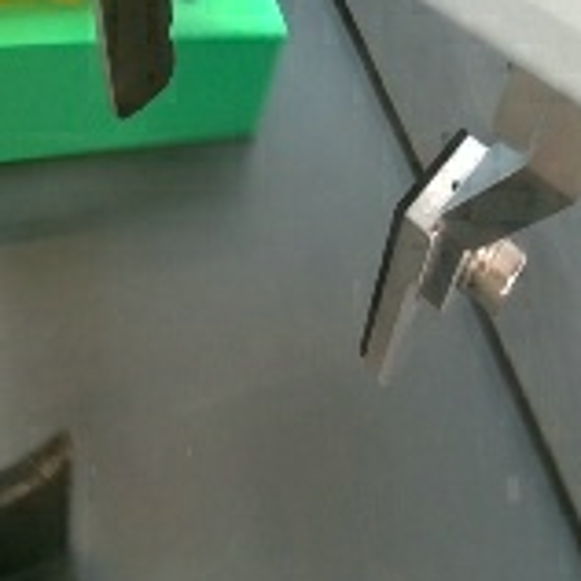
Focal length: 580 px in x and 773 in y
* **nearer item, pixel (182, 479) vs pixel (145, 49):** pixel (145, 49)
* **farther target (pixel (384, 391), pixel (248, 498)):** pixel (384, 391)
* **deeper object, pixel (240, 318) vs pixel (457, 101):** pixel (457, 101)
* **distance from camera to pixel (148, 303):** 23.8 cm
